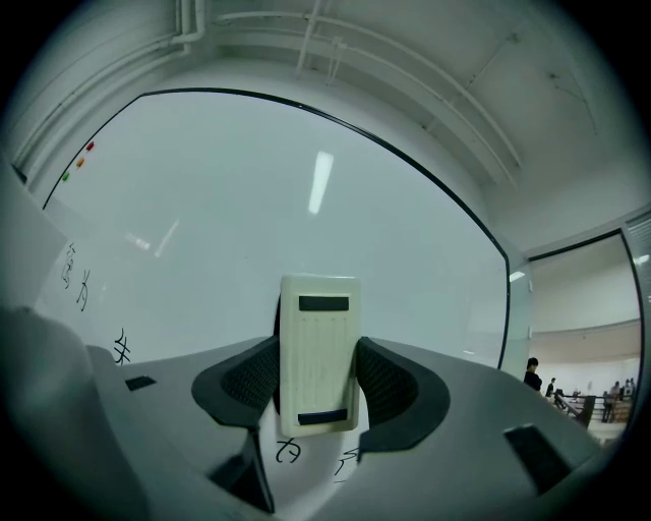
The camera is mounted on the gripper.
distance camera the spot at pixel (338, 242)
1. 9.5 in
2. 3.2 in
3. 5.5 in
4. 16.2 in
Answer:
3. 5.5 in
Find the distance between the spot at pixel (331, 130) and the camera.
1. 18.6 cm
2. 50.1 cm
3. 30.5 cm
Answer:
1. 18.6 cm
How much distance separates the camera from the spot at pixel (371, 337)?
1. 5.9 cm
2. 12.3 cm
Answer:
2. 12.3 cm
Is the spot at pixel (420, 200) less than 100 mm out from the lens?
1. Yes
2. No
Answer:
2. No
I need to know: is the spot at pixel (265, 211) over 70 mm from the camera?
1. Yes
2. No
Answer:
1. Yes
